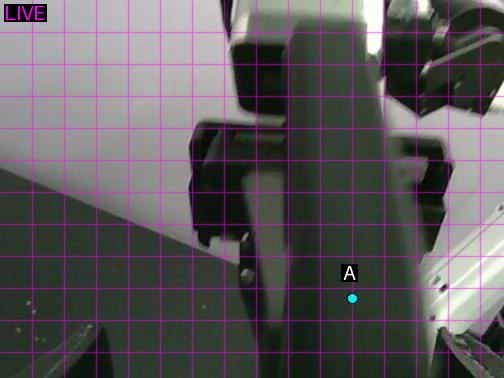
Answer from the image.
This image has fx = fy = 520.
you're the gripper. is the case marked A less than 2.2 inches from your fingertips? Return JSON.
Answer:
{"value": true}
